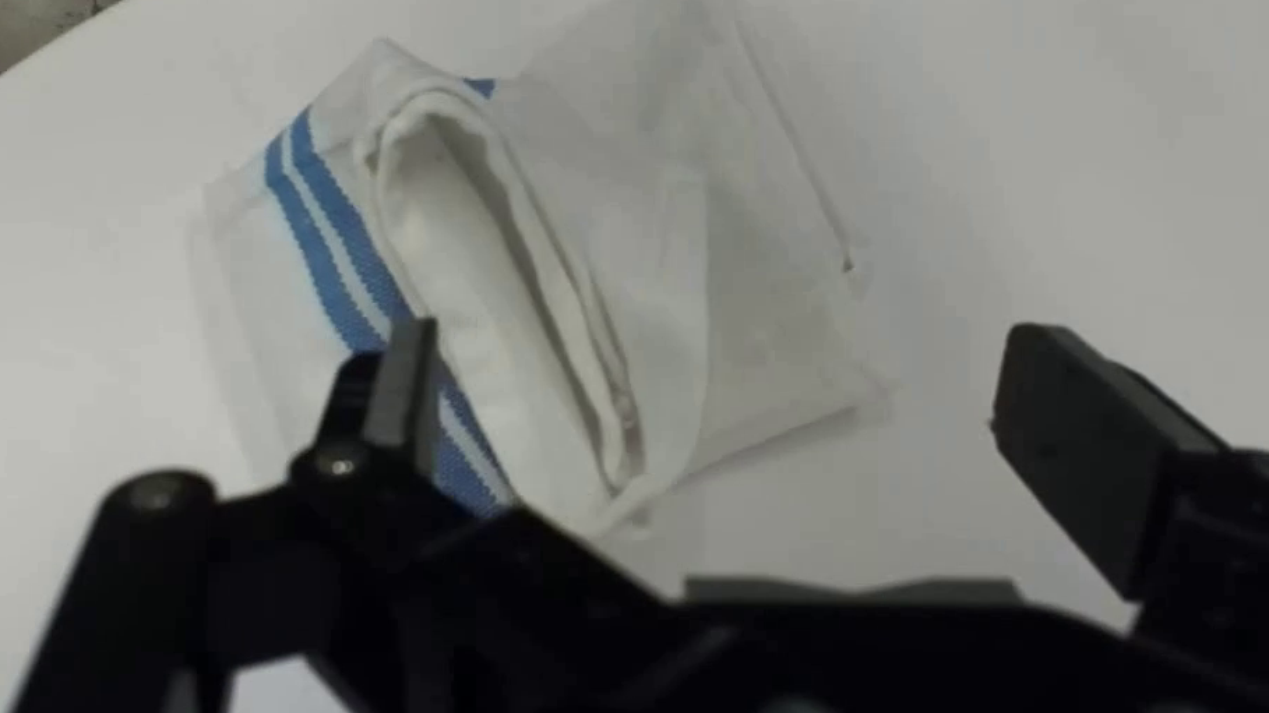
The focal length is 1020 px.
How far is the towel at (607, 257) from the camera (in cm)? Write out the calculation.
True span ≈ 19.3 cm
Edges: (249, 348), (826, 202)
Span in pixels = √((826 - 249)² + (348 - 202)²) = 595 px
Depth = focal length × true span / span in pixels = 1020 × 19.3 / 595 = 33.1 cm
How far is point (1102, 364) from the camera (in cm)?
14.1
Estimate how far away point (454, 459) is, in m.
0.30
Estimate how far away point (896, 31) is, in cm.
32.9
